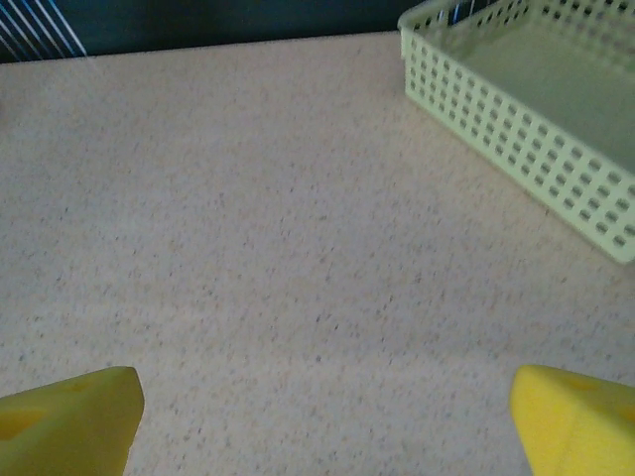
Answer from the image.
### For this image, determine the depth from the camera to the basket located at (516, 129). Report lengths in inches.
~12.3 in.

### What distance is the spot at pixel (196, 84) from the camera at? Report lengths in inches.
~19.1 in.

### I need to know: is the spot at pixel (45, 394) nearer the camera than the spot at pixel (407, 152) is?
Yes.

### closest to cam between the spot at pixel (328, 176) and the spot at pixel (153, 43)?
The spot at pixel (328, 176).

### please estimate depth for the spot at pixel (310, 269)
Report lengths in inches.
~13.2 in.

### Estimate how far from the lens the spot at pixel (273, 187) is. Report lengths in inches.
~15.2 in.

